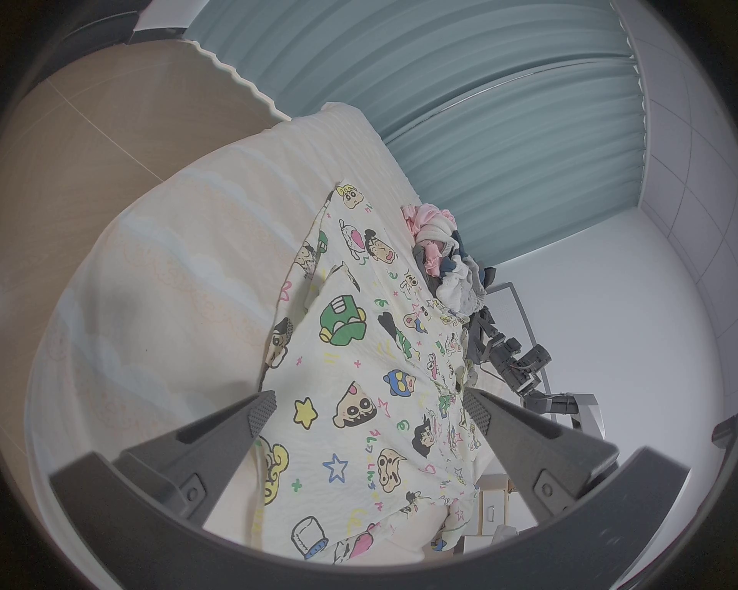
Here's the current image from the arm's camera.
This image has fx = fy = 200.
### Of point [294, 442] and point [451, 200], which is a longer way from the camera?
Of the pair point [294, 442] and point [451, 200], the one farther out is point [451, 200].

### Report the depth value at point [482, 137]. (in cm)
Point [482, 137] has a depth from the camera of 100.6 cm.

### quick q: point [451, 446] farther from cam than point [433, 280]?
No.

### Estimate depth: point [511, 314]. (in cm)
The distance between the camera and point [511, 314] comes out to 163.4 cm.

